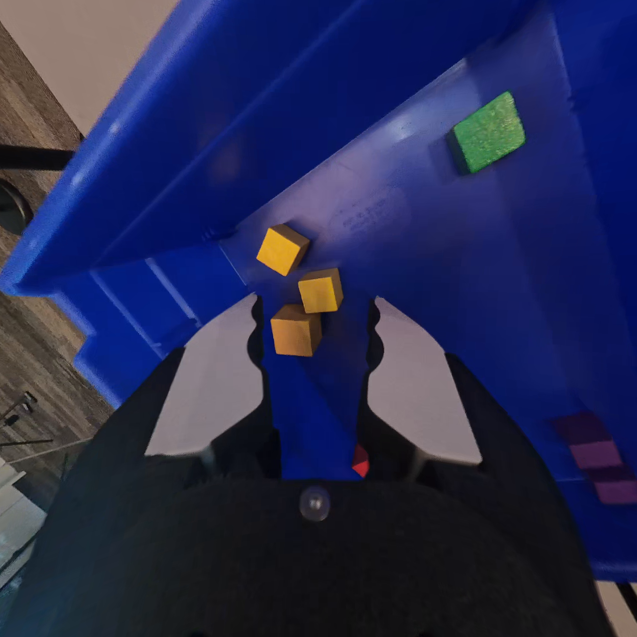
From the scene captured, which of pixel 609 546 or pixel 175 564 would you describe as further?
pixel 609 546

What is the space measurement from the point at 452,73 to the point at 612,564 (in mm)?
267

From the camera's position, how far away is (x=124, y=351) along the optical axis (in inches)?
4.50

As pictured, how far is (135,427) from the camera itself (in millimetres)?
65

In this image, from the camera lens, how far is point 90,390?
1739 millimetres

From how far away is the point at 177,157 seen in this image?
0.076 meters

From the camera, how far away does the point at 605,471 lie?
161mm

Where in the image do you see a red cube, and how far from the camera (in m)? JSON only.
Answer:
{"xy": [360, 461], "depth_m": 0.206}

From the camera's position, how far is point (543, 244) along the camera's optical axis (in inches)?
5.14

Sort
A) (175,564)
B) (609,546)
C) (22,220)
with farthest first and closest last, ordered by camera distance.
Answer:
(22,220), (609,546), (175,564)

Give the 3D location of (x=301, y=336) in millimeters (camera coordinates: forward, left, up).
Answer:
(161, 10, -11)

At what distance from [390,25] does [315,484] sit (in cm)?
11.2

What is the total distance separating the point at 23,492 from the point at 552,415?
4635 mm

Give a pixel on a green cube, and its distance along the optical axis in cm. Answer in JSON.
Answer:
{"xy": [486, 134], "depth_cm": 10.3}

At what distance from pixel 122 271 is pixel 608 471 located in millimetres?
290

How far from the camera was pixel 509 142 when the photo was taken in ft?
0.335

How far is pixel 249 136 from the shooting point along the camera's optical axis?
8.5 centimetres

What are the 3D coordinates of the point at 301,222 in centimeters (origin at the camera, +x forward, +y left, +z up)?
(15.6, 1.0, 5.6)

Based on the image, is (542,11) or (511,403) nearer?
(542,11)
